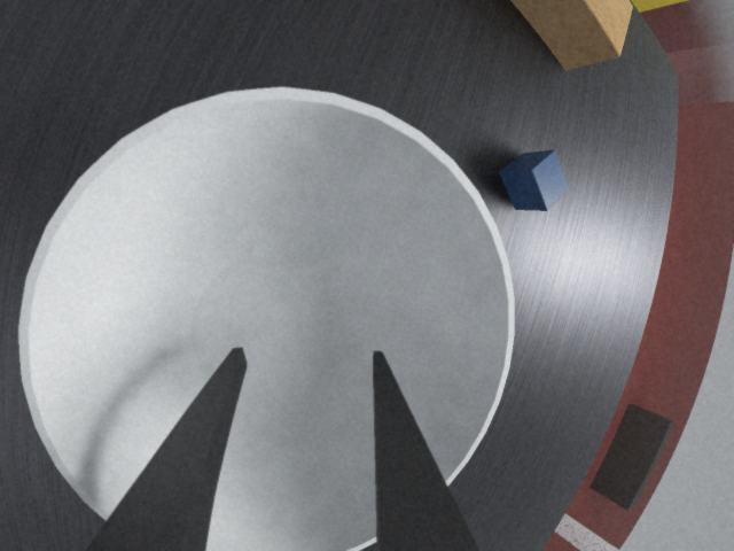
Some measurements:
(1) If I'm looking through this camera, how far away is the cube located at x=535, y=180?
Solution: 0.160 meters.
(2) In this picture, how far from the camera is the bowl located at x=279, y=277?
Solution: 0.136 meters.
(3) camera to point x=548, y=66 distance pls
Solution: 0.186 meters.
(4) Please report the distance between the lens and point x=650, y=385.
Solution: 1.855 meters.
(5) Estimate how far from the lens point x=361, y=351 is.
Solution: 0.154 meters.
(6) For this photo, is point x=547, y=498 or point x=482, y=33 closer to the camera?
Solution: Point x=482, y=33.
